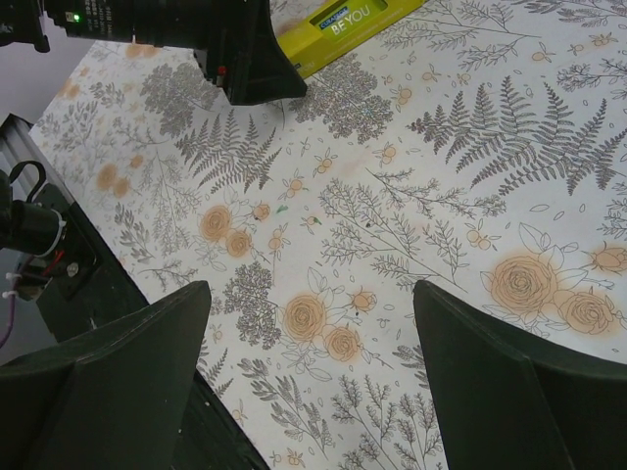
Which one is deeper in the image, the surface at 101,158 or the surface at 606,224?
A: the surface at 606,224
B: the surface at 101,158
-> B
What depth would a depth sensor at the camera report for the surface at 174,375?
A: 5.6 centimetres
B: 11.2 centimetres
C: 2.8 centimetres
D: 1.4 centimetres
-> B
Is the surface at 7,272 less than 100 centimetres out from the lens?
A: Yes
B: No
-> A
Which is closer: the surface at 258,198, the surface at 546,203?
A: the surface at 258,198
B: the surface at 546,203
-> B
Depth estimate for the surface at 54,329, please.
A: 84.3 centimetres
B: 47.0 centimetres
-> B
